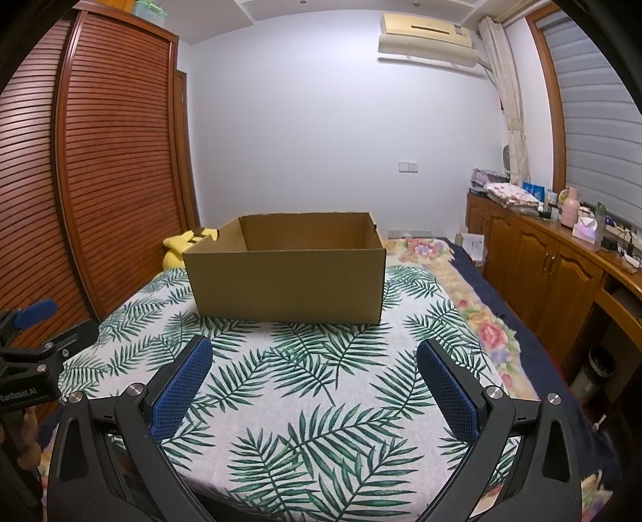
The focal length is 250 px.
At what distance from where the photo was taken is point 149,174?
35.79 inches

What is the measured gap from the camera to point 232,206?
2185 millimetres

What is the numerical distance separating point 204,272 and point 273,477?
0.30m

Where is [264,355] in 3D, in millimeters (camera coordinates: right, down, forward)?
(-67, 121, 316)

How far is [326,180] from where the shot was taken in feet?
6.58

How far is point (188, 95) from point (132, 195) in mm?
1662

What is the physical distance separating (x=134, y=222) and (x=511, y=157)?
2.46 meters

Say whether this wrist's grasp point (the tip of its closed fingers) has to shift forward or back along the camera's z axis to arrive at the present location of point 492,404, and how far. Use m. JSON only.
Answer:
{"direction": "back", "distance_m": 0.074}

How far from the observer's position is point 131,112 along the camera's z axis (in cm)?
69.2

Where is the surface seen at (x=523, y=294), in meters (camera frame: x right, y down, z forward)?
(1.300, 0.174, 1.126)

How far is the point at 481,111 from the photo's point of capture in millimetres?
1511

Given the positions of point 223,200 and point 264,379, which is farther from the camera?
point 223,200

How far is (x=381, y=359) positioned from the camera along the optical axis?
297 mm

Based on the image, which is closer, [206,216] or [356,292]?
[356,292]

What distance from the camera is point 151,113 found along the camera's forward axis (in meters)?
0.82

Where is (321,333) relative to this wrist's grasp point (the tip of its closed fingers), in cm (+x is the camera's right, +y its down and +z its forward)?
(0.9, 6.2, 22.7)

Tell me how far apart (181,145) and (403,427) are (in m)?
2.39

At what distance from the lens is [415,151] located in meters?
1.80

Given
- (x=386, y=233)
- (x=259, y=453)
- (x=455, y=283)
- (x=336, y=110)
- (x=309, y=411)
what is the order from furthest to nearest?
(x=386, y=233) > (x=336, y=110) > (x=455, y=283) > (x=309, y=411) > (x=259, y=453)

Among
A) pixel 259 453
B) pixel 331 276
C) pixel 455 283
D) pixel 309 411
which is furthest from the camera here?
pixel 455 283

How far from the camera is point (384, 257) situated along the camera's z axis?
1.039 feet

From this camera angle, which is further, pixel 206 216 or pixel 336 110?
pixel 206 216

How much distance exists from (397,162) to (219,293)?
1.94 m

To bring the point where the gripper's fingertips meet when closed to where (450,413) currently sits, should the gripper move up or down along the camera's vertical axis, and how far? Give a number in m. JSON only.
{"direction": "down", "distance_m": 0.019}

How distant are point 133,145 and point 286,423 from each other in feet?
3.81

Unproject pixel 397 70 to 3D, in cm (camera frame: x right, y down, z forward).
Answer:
(69.9, -163.4, 150.3)

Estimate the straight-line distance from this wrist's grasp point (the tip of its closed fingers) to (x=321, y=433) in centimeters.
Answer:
15.2
